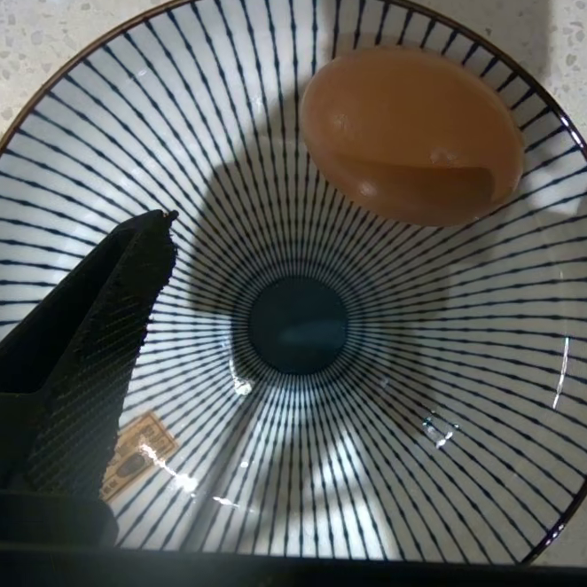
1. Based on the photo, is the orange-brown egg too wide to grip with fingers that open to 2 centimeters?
yes
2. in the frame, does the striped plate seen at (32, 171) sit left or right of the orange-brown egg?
left
